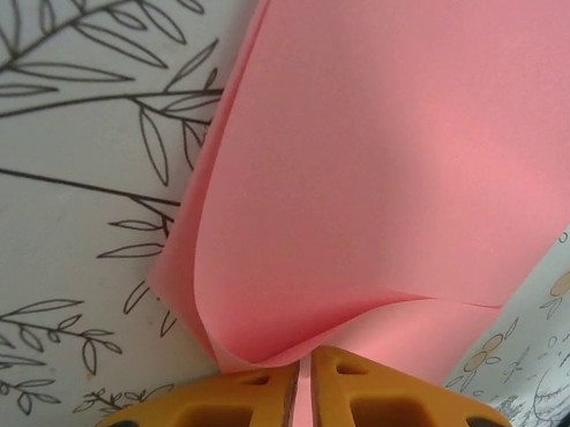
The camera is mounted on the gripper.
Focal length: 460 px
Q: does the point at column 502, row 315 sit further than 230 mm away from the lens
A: no
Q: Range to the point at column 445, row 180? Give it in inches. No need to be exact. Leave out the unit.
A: 3
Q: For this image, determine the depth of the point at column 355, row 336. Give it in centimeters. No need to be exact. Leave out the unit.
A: 9
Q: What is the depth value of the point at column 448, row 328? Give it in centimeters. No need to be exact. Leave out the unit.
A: 12
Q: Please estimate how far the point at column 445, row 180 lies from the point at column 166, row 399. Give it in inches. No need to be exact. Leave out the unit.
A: 2
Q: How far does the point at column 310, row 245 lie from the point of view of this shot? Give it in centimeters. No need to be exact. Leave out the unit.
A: 7
